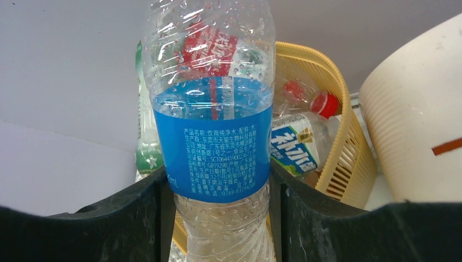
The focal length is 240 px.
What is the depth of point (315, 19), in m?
0.32
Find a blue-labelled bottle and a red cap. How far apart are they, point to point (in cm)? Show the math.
Blue-labelled bottle: pixel (209, 50), depth ≈ 9.5 cm
Red cap: pixel (324, 103), depth ≈ 26.0 cm
Difference in the image plane ≈ 11.1 cm
Depth difference = 26.0 − 9.5 = 16.5 cm
Straight-line distance = √(difference in the image plane² + depth difference²) = √(11.1² + 16.5²) = 19.9 cm
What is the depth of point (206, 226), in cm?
11.7
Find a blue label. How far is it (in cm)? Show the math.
Location: (291, 154)
Opposite edges: (274, 130), (303, 173)
Span in the image = √((303 − 274)² + (173 − 130)²) = 52 px
Physical span ≈ 5.3 cm
Depth = focal length × physical span ÷ span in the image = 240 × 5.3 ÷ 52 = 24.5 cm
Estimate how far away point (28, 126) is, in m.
0.73
